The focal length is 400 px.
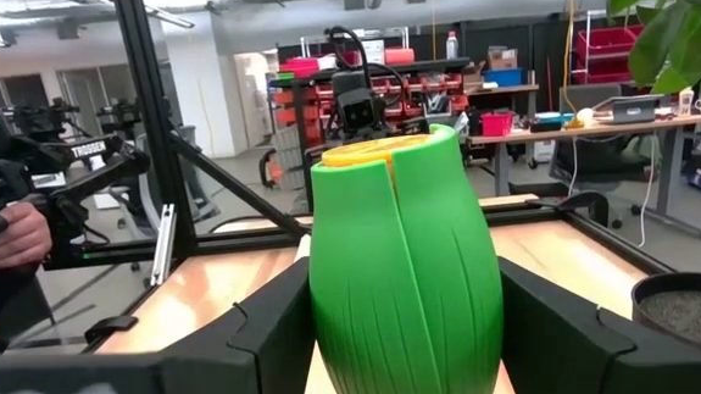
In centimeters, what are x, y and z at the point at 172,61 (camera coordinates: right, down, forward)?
(-205.0, -156.1, 464.9)

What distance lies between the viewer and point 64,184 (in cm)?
76.4

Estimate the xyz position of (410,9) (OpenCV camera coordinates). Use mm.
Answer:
(571, -1783, 3766)

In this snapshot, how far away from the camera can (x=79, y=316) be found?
7.190 ft

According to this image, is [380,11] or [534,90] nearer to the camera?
[534,90]

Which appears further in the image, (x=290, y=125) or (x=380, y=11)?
(x=380, y=11)

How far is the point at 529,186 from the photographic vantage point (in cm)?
244.8

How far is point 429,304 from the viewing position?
72 mm

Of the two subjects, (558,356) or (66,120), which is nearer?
(558,356)

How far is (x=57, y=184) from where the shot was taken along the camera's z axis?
774mm

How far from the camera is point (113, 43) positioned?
4009 mm

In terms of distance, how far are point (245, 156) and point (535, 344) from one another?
4948 mm

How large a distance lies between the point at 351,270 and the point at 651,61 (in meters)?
0.247

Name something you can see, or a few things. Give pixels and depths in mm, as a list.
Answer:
- bright green oblong produce (401, 277): 72 mm

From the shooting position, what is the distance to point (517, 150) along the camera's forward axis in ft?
11.598

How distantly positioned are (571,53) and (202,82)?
3.916 metres

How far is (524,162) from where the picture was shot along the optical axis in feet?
11.599

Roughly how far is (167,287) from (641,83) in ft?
2.127
